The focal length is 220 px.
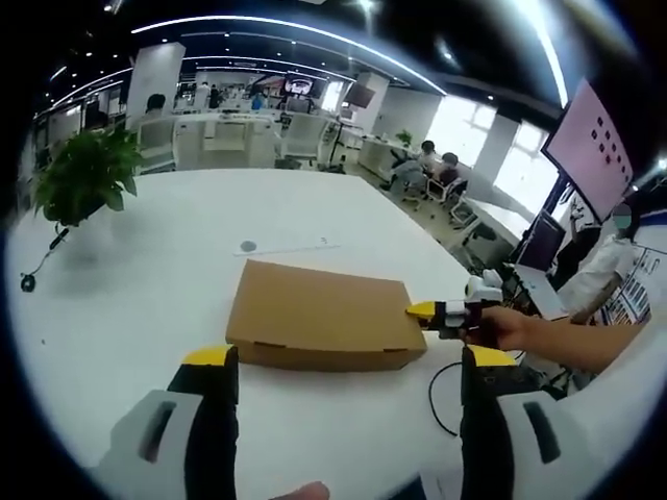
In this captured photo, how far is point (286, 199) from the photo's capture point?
0.758 m

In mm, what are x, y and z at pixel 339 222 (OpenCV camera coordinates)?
(-23, -105, 733)

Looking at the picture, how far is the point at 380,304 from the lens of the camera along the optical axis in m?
0.361

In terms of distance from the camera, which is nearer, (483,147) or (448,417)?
(448,417)

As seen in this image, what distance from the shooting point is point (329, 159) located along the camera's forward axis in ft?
12.212

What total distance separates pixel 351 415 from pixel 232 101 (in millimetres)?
6029

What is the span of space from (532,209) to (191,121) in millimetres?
6166

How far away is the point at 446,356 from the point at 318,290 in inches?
12.74

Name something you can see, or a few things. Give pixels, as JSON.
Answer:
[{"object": "white table", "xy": [156, 282]}]

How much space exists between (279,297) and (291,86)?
346.4cm

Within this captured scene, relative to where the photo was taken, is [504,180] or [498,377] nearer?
[498,377]

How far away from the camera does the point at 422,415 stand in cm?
29.5

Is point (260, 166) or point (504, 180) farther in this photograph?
point (504, 180)

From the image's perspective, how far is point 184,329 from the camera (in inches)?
11.52

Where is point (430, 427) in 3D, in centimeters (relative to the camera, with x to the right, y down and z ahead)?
(14.9, 30.6, 27.6)

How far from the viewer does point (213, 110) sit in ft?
11.652

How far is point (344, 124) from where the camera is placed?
3192 millimetres

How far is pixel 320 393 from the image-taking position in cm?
29.6
